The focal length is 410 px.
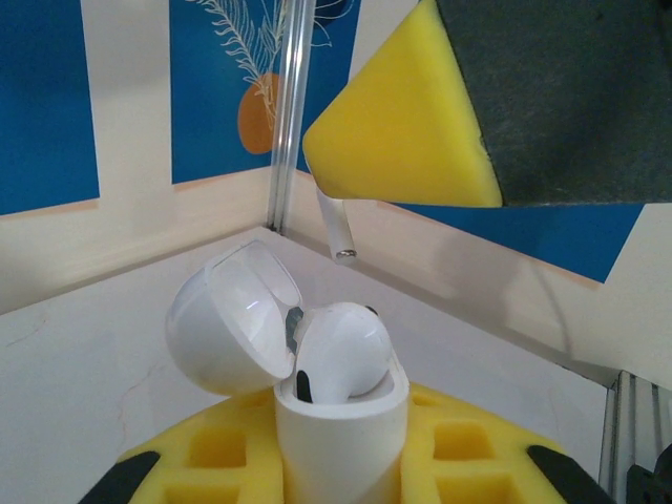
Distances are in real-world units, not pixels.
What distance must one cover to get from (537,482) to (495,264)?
71.6 centimetres

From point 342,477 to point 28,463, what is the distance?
455 millimetres

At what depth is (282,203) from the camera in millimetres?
950

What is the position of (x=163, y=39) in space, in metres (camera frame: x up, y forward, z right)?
(0.313, 0.604, -0.256)

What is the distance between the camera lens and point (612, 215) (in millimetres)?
603

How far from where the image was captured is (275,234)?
0.89 meters

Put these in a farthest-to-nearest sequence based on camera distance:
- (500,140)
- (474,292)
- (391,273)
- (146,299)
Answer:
(391,273) > (474,292) > (146,299) > (500,140)

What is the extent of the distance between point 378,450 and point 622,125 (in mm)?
61

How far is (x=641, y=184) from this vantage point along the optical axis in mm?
64

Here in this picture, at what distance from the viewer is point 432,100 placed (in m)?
0.06

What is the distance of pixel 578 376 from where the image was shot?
0.62 metres

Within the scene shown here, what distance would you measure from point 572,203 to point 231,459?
0.07 metres

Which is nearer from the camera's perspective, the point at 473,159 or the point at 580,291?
the point at 473,159

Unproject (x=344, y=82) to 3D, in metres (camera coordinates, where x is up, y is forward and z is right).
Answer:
(0.326, 0.793, 0.016)

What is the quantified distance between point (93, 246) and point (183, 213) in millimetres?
166

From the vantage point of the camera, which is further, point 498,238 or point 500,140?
point 498,238

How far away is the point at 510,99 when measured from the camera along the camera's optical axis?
2.41 inches

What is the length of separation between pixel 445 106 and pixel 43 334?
613 millimetres

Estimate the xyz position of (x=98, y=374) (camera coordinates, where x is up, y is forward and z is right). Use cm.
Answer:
(-14.3, 47.7, -27.8)

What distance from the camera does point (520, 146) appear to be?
6.3cm

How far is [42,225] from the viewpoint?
563mm

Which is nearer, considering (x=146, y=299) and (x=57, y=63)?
(x=57, y=63)

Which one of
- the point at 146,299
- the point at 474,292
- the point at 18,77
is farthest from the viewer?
the point at 474,292
